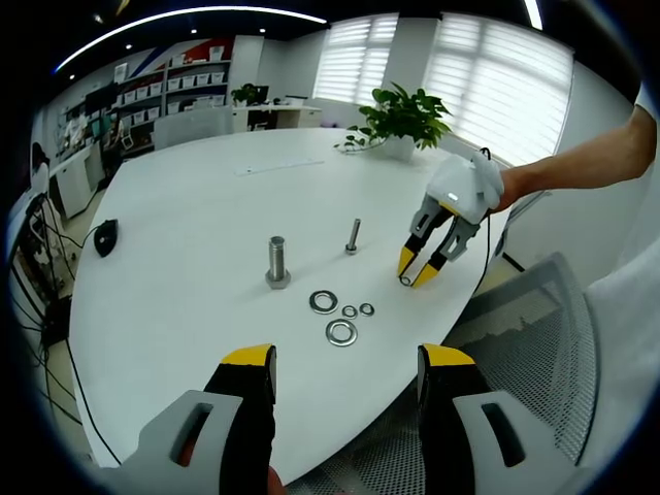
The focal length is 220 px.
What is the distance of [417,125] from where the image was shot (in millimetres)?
796

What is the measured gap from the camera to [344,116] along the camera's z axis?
3180 mm

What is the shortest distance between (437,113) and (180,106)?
440.5 centimetres

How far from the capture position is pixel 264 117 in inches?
115.04

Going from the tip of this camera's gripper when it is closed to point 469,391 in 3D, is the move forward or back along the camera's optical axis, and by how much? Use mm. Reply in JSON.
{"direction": "back", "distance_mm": 56}

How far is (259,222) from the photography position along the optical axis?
0.37 metres

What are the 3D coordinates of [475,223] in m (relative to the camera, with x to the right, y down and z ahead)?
(0.161, -0.035, 0.221)

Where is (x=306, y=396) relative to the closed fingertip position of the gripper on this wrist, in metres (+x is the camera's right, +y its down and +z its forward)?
(-0.036, 0.080, 0.061)

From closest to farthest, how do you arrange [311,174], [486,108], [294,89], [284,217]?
1. [284,217]
2. [311,174]
3. [486,108]
4. [294,89]

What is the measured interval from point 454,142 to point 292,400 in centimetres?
285.6

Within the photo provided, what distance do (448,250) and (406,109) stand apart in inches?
32.24

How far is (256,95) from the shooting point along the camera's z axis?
263.6 centimetres

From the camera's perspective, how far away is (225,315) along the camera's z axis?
0.737ft

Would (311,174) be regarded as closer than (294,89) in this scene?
Yes

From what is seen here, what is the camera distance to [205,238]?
12.34 inches

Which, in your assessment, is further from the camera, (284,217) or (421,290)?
(284,217)

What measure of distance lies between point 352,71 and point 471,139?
92.04 inches

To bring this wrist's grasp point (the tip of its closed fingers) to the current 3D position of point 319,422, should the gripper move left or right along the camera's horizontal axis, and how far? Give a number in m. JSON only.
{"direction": "left", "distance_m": 0.023}

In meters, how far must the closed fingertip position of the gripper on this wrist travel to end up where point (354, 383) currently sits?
0.11

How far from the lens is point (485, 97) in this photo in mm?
1627

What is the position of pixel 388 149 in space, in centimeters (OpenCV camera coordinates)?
(22.3, -48.2, 91.6)

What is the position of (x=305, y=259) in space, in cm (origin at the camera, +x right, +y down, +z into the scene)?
(-5.1, 1.0, 32.3)

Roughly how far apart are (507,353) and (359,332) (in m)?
0.20

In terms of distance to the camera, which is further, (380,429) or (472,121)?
(472,121)

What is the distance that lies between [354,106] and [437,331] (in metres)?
3.70

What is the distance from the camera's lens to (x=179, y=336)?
0.19 m

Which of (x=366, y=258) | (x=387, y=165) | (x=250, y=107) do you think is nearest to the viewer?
(x=366, y=258)
